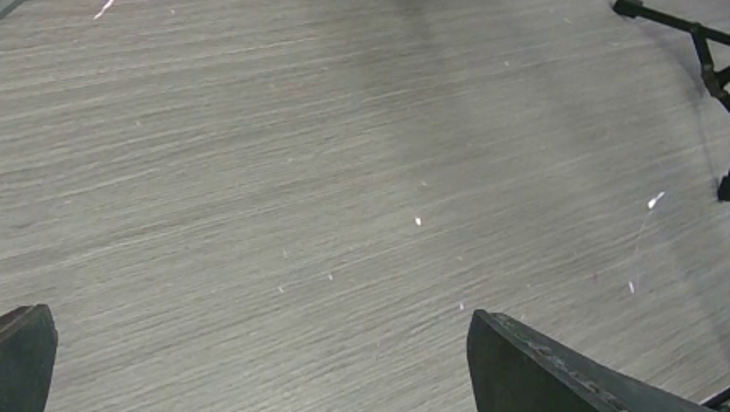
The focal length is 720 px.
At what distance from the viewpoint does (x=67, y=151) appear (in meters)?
0.380

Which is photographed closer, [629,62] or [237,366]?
[237,366]

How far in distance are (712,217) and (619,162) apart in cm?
10.3

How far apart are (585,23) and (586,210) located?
0.181m

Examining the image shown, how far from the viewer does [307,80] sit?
48.0cm

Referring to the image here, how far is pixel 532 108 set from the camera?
577mm

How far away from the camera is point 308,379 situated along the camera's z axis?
15.91 inches

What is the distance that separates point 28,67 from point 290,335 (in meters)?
0.213

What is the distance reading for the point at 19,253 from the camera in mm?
348

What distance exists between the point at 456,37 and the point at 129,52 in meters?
0.257

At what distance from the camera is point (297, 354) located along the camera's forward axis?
40.6 cm

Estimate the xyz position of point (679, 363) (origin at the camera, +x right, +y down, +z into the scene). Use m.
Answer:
(0.230, 0.117, 0.558)

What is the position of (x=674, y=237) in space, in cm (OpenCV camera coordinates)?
(24.4, 2.6, 60.6)

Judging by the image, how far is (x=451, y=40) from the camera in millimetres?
561

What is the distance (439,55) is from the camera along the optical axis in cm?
54.8

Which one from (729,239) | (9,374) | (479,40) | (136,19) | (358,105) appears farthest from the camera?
(729,239)

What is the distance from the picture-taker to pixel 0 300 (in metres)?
0.336

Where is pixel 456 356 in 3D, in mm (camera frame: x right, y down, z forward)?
(56, 96, 460)

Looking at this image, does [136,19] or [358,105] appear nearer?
[136,19]

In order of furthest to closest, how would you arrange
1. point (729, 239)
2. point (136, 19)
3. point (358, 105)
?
1. point (729, 239)
2. point (358, 105)
3. point (136, 19)

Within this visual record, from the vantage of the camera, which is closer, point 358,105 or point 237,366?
point 237,366

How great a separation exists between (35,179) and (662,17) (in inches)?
21.46

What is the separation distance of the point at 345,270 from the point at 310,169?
0.223ft
